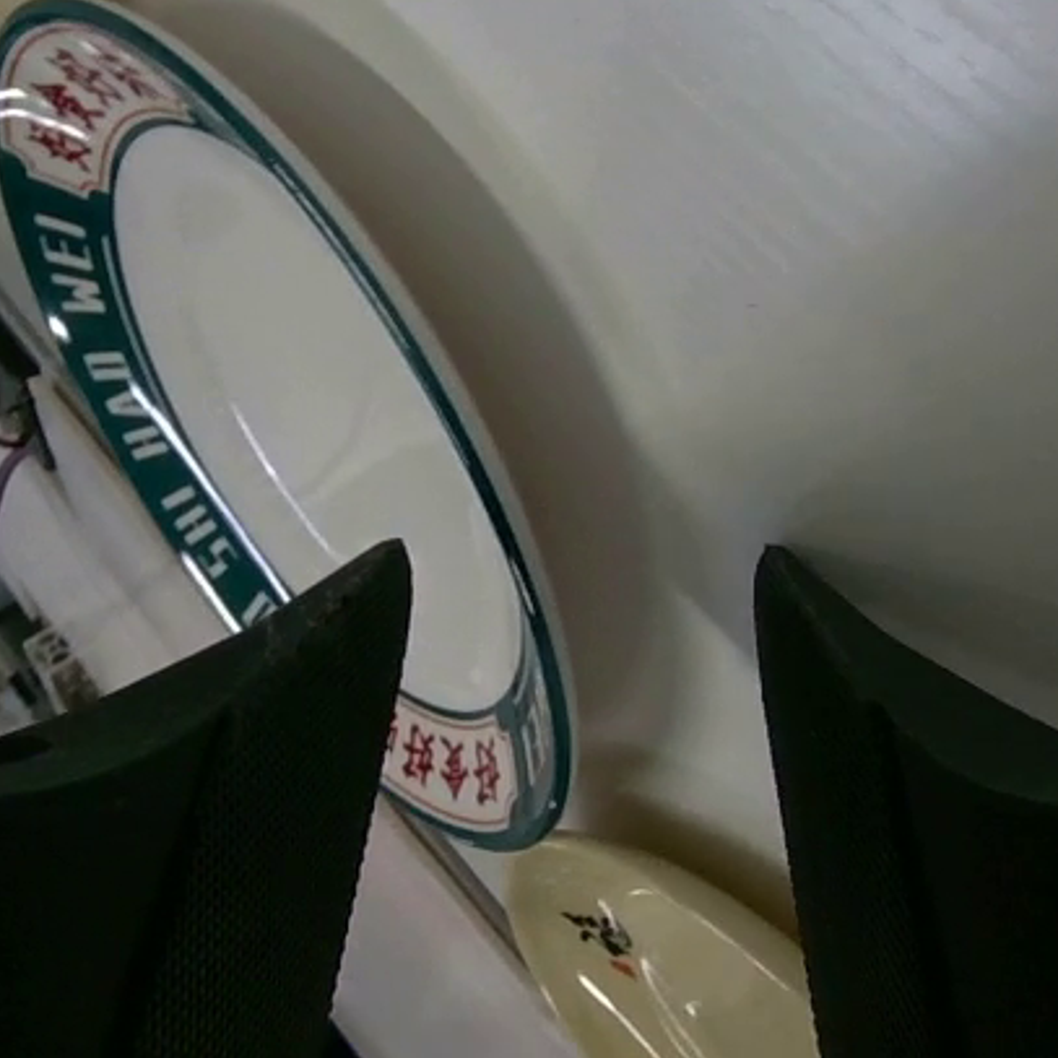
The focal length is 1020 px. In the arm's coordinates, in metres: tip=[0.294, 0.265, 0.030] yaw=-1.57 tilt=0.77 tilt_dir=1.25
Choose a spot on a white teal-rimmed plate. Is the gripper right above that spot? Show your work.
White teal-rimmed plate: at (289, 425)
Spot straight below the gripper: (654, 508)
Error right in the image: about -0.113 m
Error up in the image: about -0.040 m (measured in the arm's xy plane; from this camera angle, the point appears above the landing spot)
Image right, in the arm's axes = (cos(yaw), sin(yaw)) = (cos(-1.57), sin(-1.57)) = (0.001, -1.000)
Image up, in the arm's axes = (-sin(yaw), cos(yaw)) = (1.000, 0.001)
Move = error right * image right + error up * image up = -0.113 * (0.001, -1.000) + (-0.040) * (1.000, 0.001) = (-0.040, 0.113) m
Target = tip + move = (0.294, 0.265) + (-0.040, 0.113) = (0.254, 0.378) m
Length of the move = sqrt((-0.040)^2 + 0.113^2) = 0.120 m
Lined up (within 0.02 m)? 0.120 >= 0.02, so no
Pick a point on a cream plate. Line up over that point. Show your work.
Cream plate: at (658, 970)
Spot straight below the gripper: (654, 508)
Error right in the image: about 0.004 m
Error up in the image: about -0.150 m
Image right, in the arm's axes = (cos(yaw), sin(yaw)) = (cos(-1.57), sin(-1.57)) = (0.001, -1.000)
Image up, in the arm's axes = (-sin(yaw), cos(yaw)) = (1.000, 0.001)
Move = error right * image right + error up * image up = 0.004 * (0.001, -1.000) + (-0.150) * (1.000, 0.001) = (-0.150, -0.004) m
Target = tip + move = (0.294, 0.265) + (-0.150, -0.004) = (0.144, 0.261) m
Length of the move = sqrt((-0.150)^2 + (-0.004)^2) = 0.150 m
Lined up to begin with (within 0.02 m)? 0.150 >= 0.02, so no
